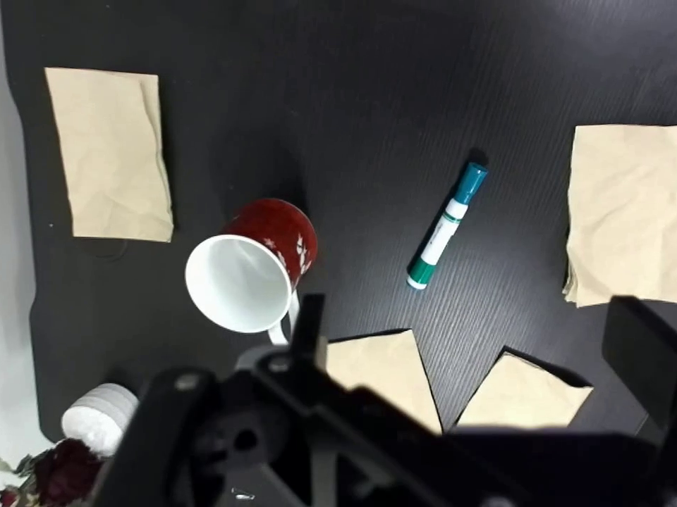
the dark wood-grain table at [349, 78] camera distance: 17.4 inches.
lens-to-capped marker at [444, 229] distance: 18.3 inches.
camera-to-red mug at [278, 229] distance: 17.8 inches.
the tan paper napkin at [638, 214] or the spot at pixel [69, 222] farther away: The spot at pixel [69, 222].
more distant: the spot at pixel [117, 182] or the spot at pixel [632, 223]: The spot at pixel [117, 182].
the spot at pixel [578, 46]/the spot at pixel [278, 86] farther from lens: The spot at pixel [278, 86].
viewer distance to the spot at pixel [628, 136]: 16.3 inches.
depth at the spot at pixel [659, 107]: 15.8 inches.
